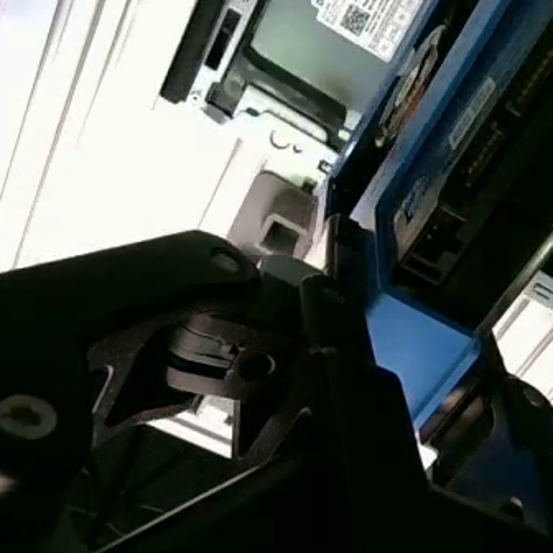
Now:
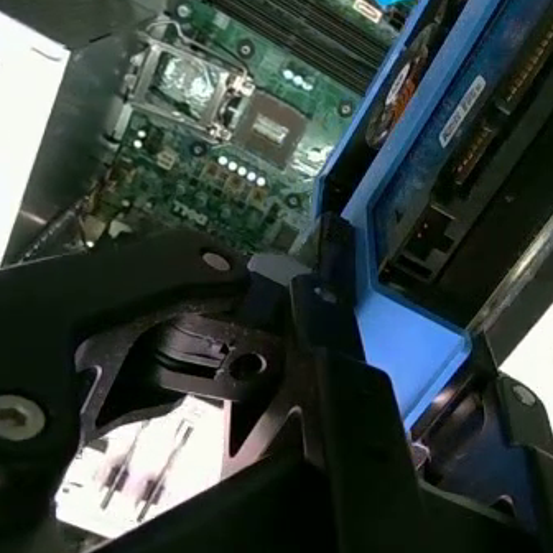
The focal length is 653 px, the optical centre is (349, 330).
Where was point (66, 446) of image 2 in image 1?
on the gripper
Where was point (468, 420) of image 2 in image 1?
moved
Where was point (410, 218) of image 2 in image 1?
moved
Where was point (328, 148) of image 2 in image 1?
out of view
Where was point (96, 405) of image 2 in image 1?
on the gripper
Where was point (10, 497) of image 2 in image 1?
on the gripper
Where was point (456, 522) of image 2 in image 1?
on the gripper
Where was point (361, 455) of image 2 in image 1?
on the gripper
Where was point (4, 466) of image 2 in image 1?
on the gripper
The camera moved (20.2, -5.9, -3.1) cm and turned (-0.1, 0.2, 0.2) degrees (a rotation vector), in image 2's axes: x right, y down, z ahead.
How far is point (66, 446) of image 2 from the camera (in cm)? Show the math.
Same point in image 1: it moves with the camera, so can't triangulate
Depth: about 6.6 cm
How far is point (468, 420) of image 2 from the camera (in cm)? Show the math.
Same point in image 1: it moved, so can't triangulate
Depth: about 12.8 cm
